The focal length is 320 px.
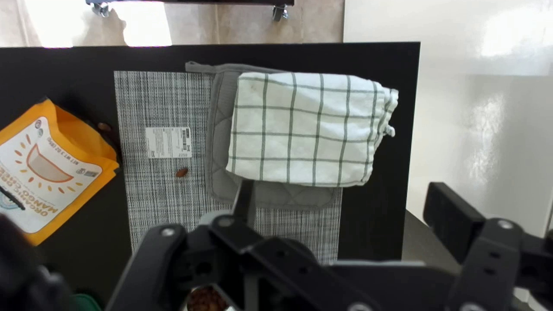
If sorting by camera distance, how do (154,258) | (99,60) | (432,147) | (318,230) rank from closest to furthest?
(154,258) → (99,60) → (318,230) → (432,147)

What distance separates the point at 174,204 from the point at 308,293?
0.439 m

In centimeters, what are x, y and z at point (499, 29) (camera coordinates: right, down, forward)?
(34.7, -20.0, 49.9)

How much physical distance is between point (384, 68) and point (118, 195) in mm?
433

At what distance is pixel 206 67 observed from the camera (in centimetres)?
43.2

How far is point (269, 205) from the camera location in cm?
49.7

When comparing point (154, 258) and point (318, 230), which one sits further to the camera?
point (318, 230)

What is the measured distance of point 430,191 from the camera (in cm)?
15.5

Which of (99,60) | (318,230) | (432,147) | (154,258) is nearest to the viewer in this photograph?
(154,258)

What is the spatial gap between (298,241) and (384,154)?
0.199 m

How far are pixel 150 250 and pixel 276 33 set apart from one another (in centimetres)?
125.5

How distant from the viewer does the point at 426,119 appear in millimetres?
693

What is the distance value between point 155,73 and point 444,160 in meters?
0.549

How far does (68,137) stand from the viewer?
398mm

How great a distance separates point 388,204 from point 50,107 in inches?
20.13

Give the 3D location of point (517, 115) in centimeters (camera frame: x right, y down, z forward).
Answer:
(35.5, -6.2, 47.2)

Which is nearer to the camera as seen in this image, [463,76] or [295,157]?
[295,157]

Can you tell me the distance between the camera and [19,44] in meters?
1.146

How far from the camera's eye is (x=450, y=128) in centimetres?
61.6

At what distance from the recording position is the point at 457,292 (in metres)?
0.074

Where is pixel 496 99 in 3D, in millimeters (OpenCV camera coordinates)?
(348, -92, 509)

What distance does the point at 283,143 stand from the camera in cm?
45.0

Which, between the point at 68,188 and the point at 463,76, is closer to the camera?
the point at 68,188
